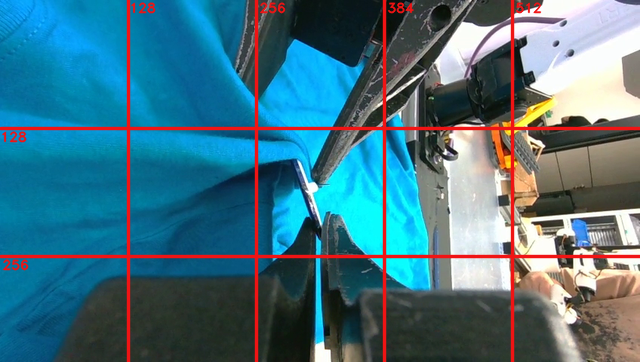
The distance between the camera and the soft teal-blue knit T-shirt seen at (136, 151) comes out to 0.125 meters.
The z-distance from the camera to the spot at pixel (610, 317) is 0.886 meters.
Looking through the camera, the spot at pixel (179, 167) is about 0.130 meters away.
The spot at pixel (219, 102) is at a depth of 0.138 meters.
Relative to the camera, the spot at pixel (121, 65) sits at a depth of 0.142 meters.
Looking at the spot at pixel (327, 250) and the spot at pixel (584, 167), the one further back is the spot at pixel (584, 167).
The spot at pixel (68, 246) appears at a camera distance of 0.125 meters.
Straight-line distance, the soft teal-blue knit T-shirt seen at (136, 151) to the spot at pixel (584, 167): 5.419 meters.
